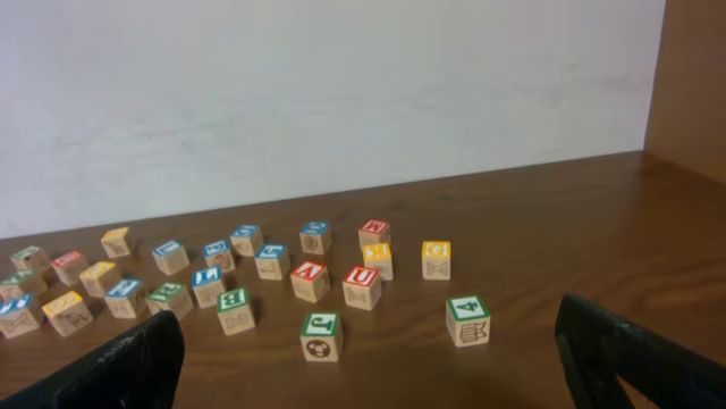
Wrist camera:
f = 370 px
is the wooden block at <66, 311> more right than the gripper fingers No.
Teleop check — nudging the hand 10 cm forward, would it still be short of the wooden block at <66, 311>? Yes.
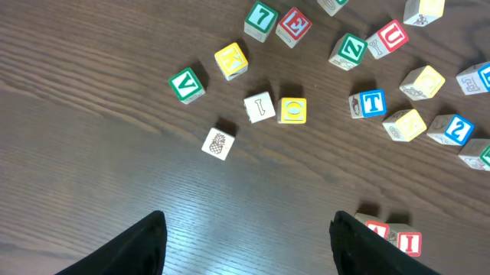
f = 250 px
is the pale block at <259, 106> more right than the gripper fingers Yes.
Teleop check — nudging the hand 13 cm forward, would it still be short of the pale block at <259, 106>? Yes.
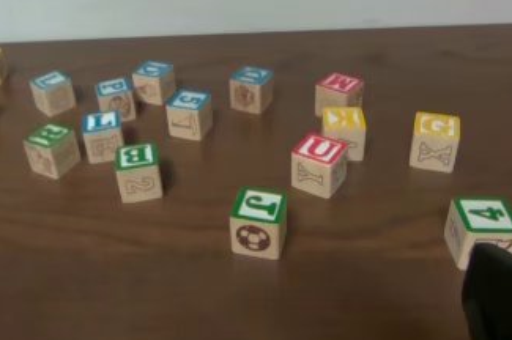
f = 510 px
is the wooden block at <319, 158> more right than the gripper fingers Yes.
Teleop check — nudging the hand 10 cm forward, would it still be short of the yellow block at <435, 125>? Yes.
